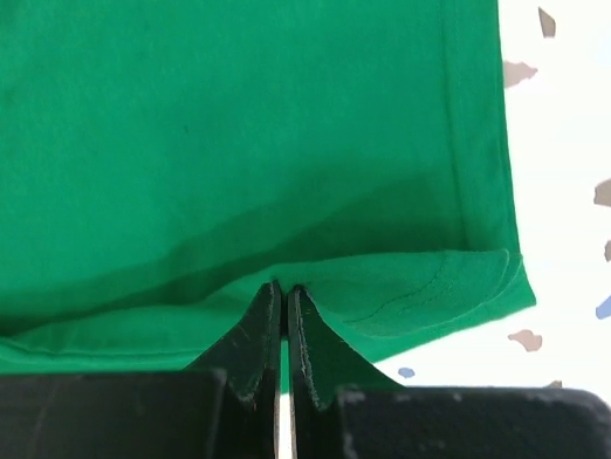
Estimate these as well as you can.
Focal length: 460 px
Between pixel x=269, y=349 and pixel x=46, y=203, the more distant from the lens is pixel x=46, y=203.
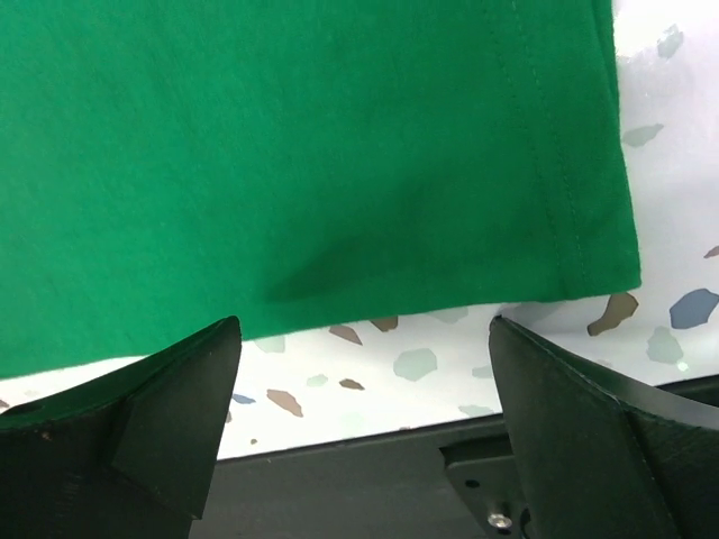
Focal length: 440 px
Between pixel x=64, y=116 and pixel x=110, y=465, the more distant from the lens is pixel x=64, y=116.
